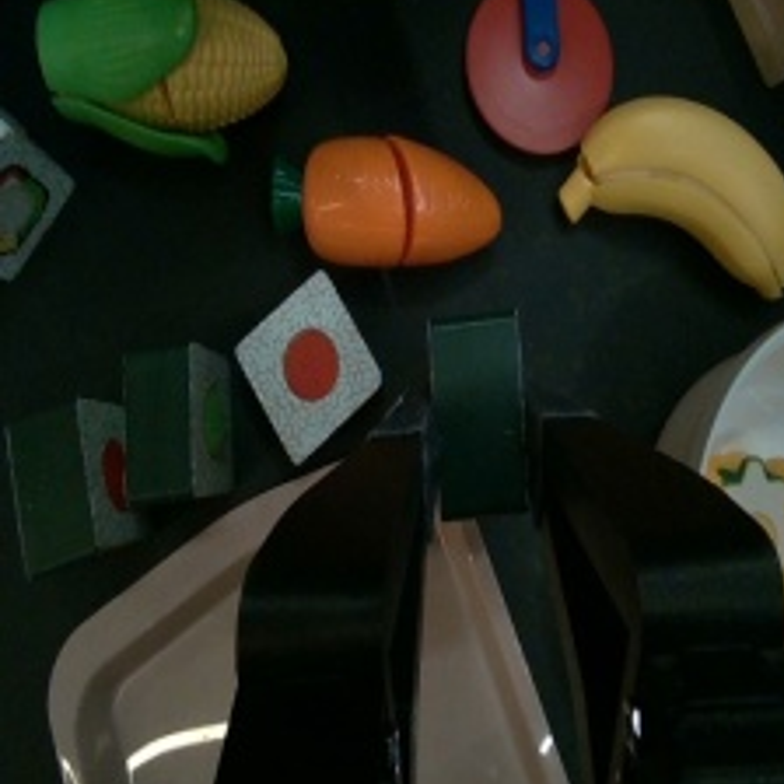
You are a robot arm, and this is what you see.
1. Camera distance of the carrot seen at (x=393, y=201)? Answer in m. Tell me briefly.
From the lens, the carrot seen at (x=393, y=201) is about 0.172 m away.
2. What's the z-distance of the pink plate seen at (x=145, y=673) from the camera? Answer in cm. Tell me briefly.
The pink plate seen at (x=145, y=673) has a depth from the camera of 17.7 cm.
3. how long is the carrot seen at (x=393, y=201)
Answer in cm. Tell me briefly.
The span of the carrot seen at (x=393, y=201) along its longest direction is 6.2 cm.
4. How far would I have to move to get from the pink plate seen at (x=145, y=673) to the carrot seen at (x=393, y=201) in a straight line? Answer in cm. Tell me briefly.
From the pink plate seen at (x=145, y=673) to the carrot seen at (x=393, y=201) it is 14.0 cm.
